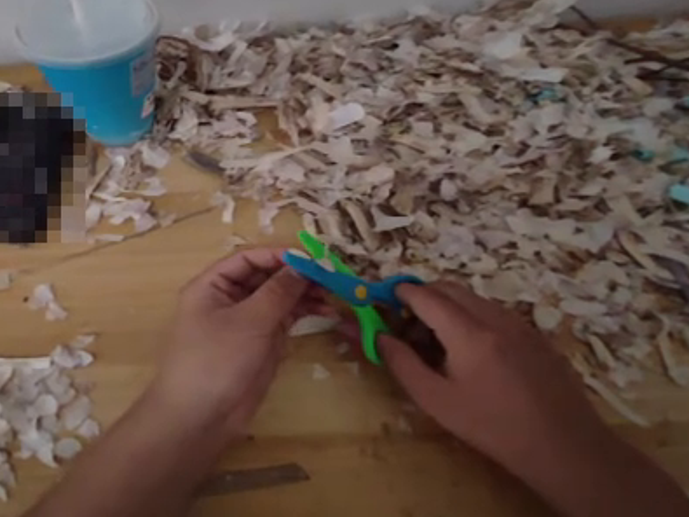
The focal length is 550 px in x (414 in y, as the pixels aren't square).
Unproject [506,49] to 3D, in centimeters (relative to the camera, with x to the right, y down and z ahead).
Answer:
(12.5, -22.0, 47.1)

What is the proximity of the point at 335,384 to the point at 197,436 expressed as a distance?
0.11 m

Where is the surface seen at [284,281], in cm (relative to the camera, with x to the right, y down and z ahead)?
(-3.4, 1.7, 31.7)

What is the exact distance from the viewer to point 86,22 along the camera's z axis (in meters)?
0.29

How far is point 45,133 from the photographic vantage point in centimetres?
36.9

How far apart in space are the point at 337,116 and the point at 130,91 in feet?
0.56

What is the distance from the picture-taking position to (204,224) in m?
0.41

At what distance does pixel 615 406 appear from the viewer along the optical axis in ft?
1.37

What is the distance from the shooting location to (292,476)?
0.36m

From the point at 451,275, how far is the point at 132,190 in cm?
23.9

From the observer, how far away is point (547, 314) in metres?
0.43

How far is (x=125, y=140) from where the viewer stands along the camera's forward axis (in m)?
0.41

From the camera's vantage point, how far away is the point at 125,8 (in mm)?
296

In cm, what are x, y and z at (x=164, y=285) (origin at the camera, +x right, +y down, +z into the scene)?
(-12.3, 2.8, 38.2)

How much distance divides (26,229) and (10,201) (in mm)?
32

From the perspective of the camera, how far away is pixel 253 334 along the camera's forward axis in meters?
0.30
